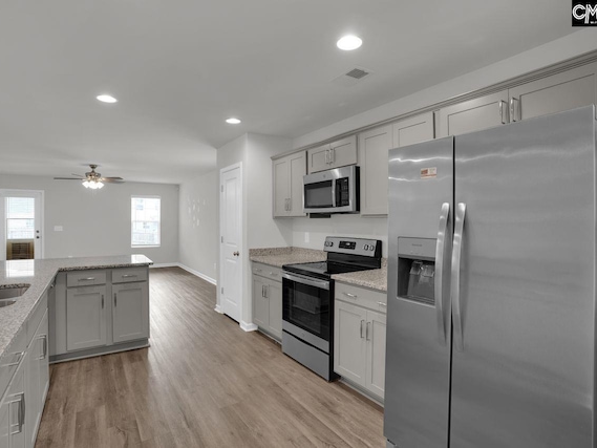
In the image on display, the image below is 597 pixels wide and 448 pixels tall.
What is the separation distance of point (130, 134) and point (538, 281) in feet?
14.8

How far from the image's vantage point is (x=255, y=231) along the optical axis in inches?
170

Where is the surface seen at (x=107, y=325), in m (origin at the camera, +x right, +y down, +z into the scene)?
(-1.96, 1.04, 3.44)

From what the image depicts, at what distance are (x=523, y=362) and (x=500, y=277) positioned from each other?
35cm

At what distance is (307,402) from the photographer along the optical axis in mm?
2608

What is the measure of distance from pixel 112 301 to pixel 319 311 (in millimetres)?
2154

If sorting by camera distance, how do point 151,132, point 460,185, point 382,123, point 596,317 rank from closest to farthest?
point 596,317 < point 460,185 < point 382,123 < point 151,132

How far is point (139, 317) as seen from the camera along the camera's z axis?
3.63 m

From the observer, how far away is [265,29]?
2.00m

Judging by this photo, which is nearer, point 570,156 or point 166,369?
point 570,156

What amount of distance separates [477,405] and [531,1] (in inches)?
78.8

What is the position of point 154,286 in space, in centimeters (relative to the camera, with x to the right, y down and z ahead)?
(-296, 129, 695)

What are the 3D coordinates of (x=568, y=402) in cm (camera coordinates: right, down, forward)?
(102, 67, 133)

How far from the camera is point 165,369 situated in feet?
10.3

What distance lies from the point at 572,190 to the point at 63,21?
2.59 meters

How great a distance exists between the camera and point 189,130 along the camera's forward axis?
4.14 m

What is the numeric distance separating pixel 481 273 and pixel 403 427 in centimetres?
101

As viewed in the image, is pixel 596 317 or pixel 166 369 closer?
pixel 596 317

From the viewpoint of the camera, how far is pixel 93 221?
885 cm

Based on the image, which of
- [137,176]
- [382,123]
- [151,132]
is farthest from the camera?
[137,176]

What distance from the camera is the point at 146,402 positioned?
256 cm

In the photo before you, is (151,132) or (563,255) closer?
(563,255)

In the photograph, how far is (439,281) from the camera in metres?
1.69
